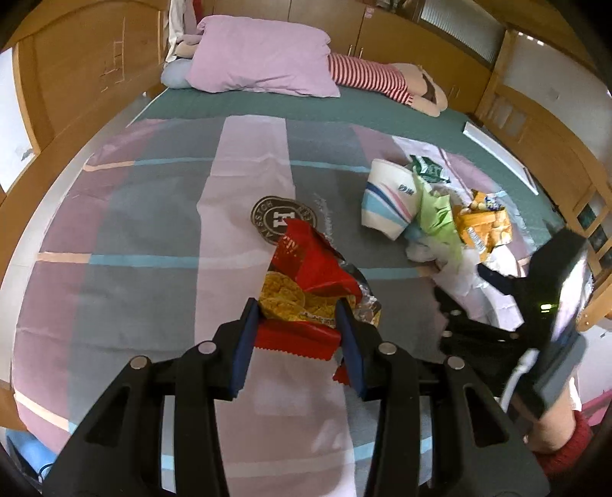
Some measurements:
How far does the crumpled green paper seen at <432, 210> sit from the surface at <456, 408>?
24.9cm
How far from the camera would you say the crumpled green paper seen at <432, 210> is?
24.5cm
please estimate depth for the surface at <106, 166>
31.1cm
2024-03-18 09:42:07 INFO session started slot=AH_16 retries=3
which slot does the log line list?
AH_16
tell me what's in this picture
a gripper is over a red and gold wrapper, with a striped paper cup and other crumpled wrappers nearby and a pink pillow at the back.
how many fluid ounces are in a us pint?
there are 16 us fluid ounces in a us pint.
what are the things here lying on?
a bed with a checked cover
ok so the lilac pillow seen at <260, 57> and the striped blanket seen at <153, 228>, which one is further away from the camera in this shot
the lilac pillow
